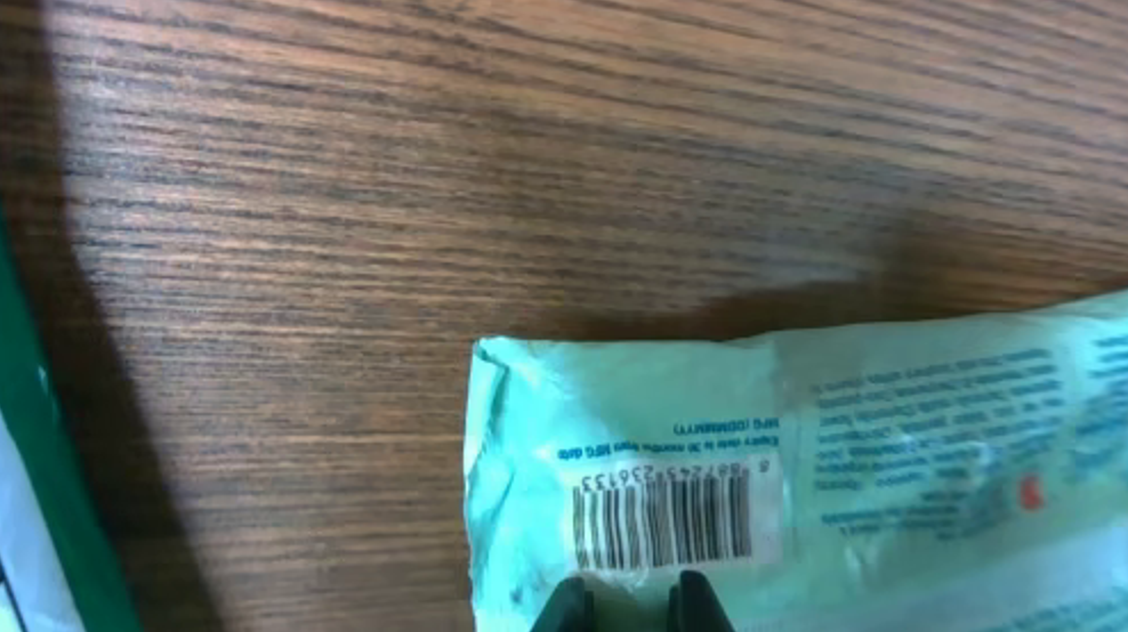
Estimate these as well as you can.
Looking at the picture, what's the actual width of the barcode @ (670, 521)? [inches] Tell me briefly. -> In reality, the barcode @ (670, 521) is 0.5 inches wide.
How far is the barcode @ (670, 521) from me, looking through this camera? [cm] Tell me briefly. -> The camera sees the barcode @ (670, 521) at a depth of 9.4 centimeters.
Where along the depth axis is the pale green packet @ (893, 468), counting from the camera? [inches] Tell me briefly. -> The pale green packet @ (893, 468) has a depth from the camera of 4.0 inches.
